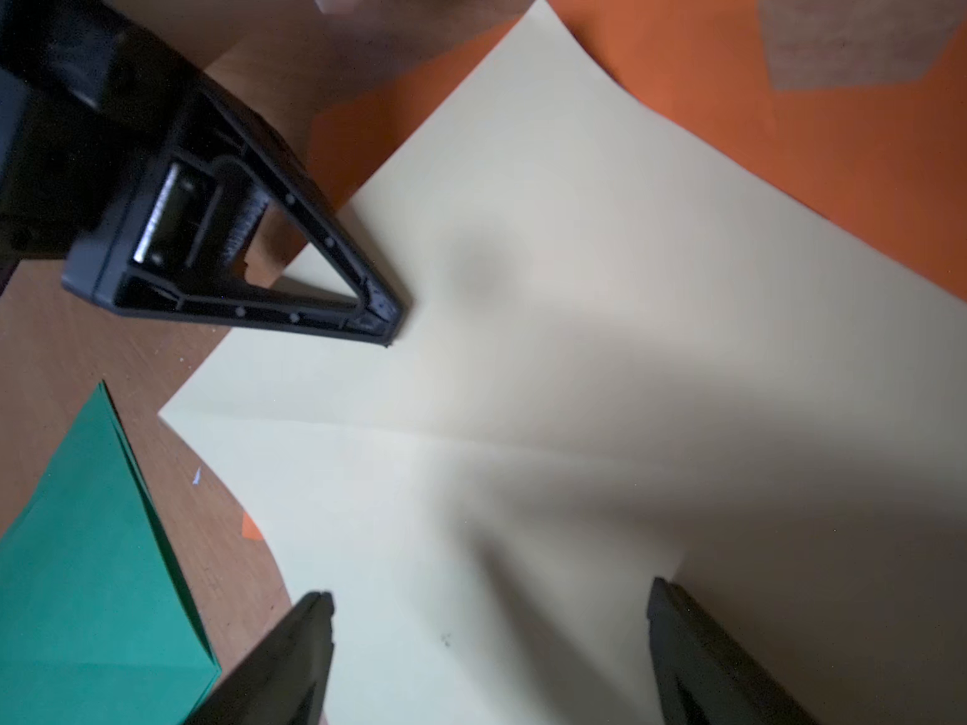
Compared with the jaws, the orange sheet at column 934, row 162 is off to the right.
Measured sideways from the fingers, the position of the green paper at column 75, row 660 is 18.7 cm left.
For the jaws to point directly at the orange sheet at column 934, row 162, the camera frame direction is up.
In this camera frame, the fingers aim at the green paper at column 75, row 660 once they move down.
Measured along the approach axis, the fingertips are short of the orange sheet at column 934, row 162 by 4.2 cm.
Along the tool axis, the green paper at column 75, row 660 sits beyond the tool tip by 5.3 cm.
